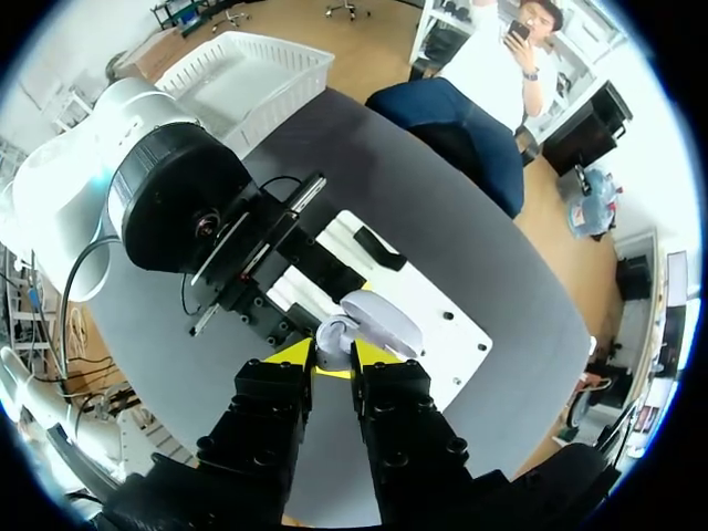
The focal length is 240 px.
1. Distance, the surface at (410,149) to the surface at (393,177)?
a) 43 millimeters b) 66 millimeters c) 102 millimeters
b
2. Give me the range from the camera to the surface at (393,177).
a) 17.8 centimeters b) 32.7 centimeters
b
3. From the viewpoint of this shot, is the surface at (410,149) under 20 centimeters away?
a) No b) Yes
a
